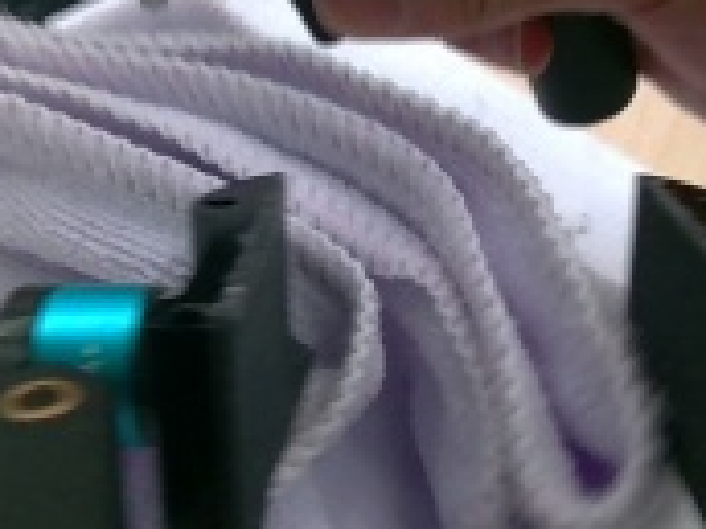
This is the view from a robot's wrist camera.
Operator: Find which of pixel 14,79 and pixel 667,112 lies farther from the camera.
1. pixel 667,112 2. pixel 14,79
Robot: 1.
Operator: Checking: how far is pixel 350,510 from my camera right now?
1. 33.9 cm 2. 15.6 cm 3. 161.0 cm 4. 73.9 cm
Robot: 2.
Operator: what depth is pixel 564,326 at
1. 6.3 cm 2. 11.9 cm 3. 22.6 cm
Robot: 2.
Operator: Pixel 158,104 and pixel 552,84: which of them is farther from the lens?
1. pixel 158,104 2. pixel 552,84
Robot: 2.
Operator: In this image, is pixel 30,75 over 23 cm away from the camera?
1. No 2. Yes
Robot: 1.
